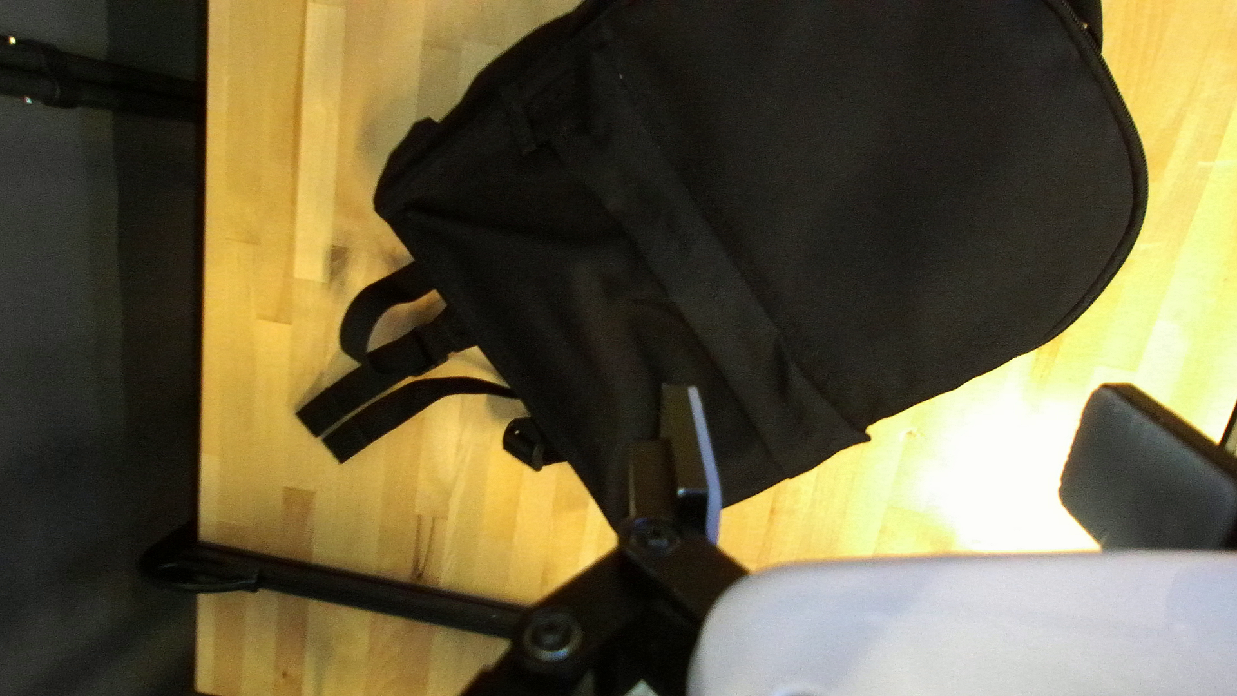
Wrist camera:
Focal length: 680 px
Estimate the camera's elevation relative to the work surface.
0.497 m

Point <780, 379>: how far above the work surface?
0.105 m

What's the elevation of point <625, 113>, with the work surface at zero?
0.106 m

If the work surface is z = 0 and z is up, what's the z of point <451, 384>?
0.015 m

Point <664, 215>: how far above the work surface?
0.108 m

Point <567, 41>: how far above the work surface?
0.106 m

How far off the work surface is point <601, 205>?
0.099 m

